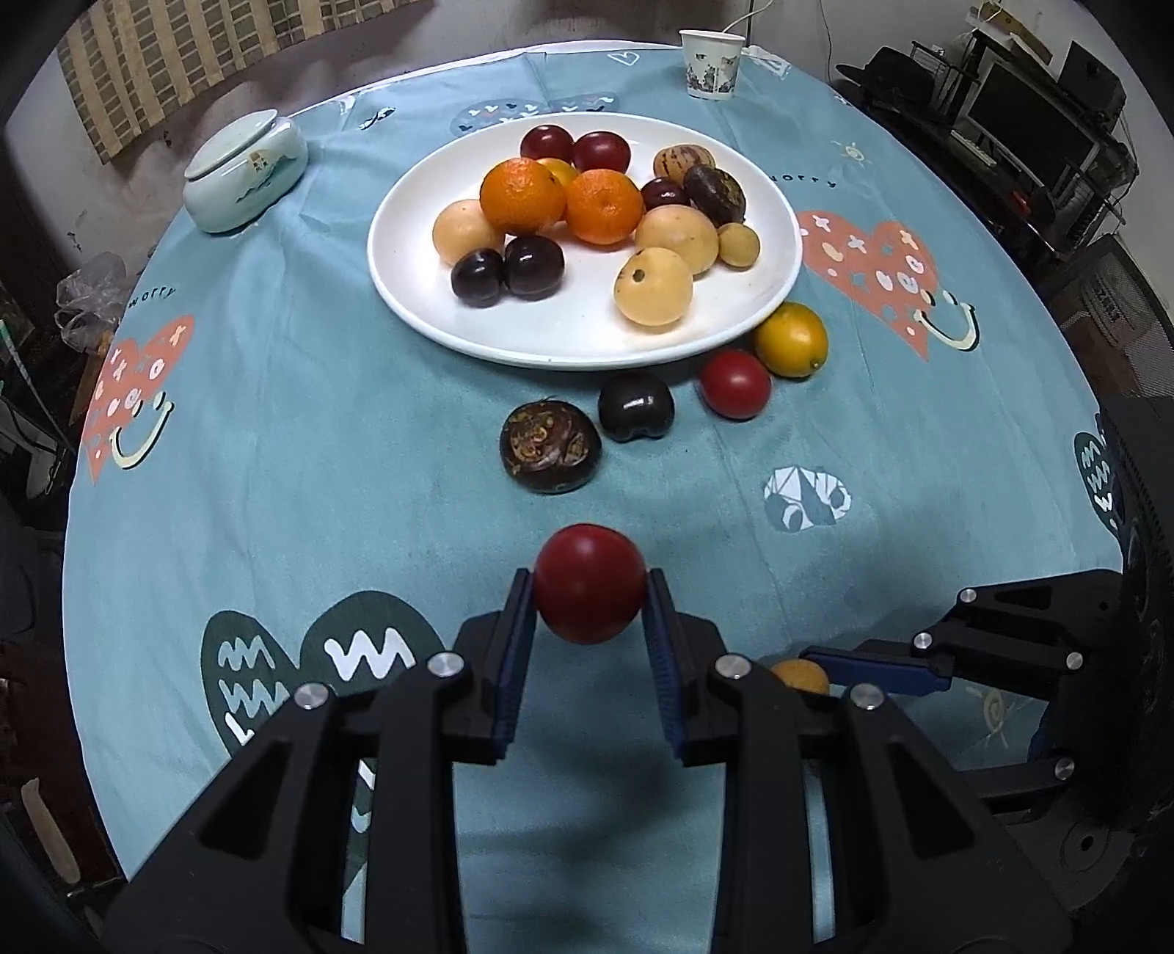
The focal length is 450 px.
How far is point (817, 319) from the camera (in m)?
0.195
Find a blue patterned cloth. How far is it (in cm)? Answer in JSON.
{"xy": [293, 439], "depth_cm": 19.7}
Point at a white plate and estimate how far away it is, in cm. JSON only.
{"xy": [579, 338], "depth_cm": 21.4}
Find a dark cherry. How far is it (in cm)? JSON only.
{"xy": [636, 406], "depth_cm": 18.6}
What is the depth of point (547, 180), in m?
0.198
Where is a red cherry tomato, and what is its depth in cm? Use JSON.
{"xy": [588, 581], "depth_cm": 10.7}
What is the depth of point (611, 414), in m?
0.188
